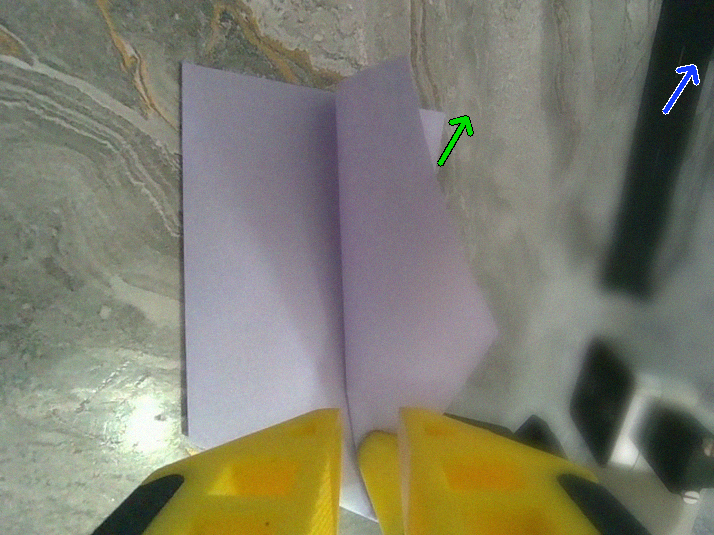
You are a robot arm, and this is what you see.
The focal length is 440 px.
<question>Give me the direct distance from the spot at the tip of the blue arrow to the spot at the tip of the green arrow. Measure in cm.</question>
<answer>28.4 cm</answer>
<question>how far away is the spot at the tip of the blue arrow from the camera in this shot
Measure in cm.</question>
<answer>34.2 cm</answer>
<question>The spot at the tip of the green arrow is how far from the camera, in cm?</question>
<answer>18.5 cm</answer>
